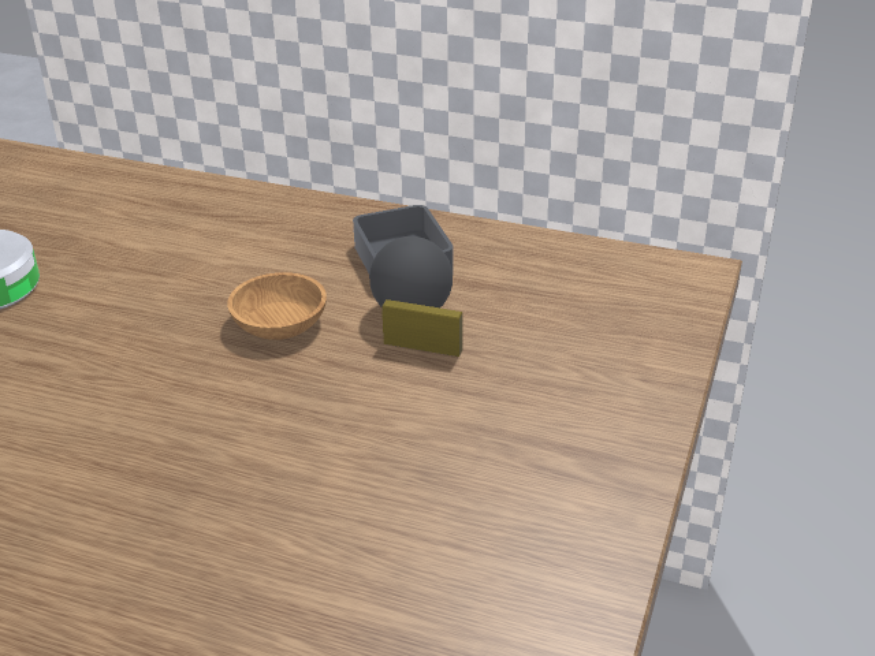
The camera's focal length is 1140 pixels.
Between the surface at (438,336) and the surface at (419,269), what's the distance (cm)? 5.4 centimeters
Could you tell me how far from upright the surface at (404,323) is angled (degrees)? 0°
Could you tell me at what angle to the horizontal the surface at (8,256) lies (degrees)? 1°
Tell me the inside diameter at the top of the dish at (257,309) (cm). 7.1 centimeters
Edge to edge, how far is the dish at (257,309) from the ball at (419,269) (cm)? 3.6 centimeters
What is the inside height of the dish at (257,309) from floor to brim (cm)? 1.9 centimeters
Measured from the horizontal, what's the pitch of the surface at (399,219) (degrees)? 90°
